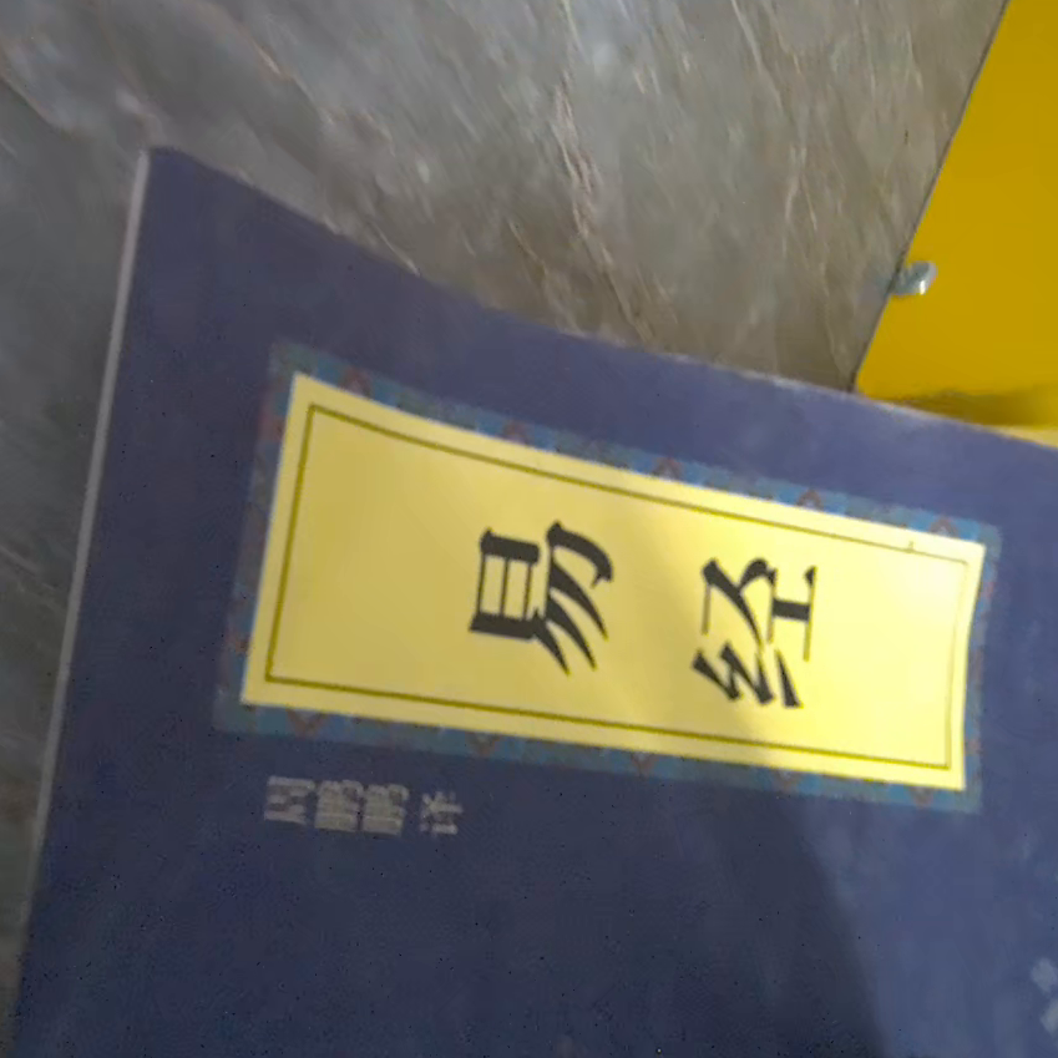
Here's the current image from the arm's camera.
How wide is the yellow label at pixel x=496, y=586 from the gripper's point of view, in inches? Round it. approx. 1 inch
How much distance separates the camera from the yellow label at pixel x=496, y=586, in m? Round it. approx. 0.09 metres
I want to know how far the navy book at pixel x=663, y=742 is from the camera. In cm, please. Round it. approx. 9 centimetres
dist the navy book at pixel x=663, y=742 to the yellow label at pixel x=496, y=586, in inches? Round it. approx. 1 inch
